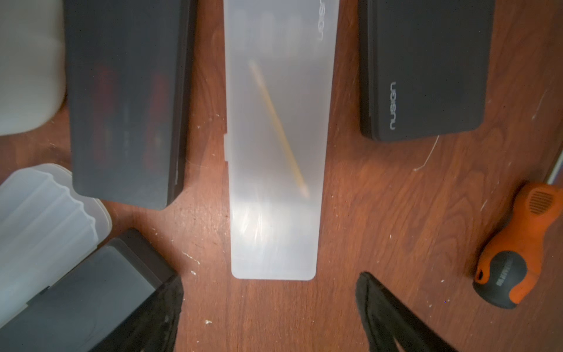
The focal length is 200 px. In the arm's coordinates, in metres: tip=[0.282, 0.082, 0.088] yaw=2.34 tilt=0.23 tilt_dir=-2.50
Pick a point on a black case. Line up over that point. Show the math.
Black case: pixel (425, 42)
Spot straight below the gripper: (270, 212)
Offset right in the image ≈ 0.092 m
Offset up in the image ≈ 0.115 m
Image right, in the arm's axes = (cos(yaw), sin(yaw)) = (cos(2.34), sin(2.34)) = (-0.696, 0.718)
Image up, in the arm's axes = (-sin(yaw), cos(yaw)) = (-0.718, -0.696)
Move = offset right · image right + offset up · image up = 0.092 · (-0.696, 0.718) + 0.115 · (-0.718, -0.696) = (-0.147, -0.014) m
Target = tip + move = (0.282, 0.082) + (-0.147, -0.014) = (0.135, 0.068) m
Length of the move = √((-0.147)² + (-0.014)²) = 0.148 m
Lined up before the move (within 0.02 m)? 0.148 ≥ 0.02, so no
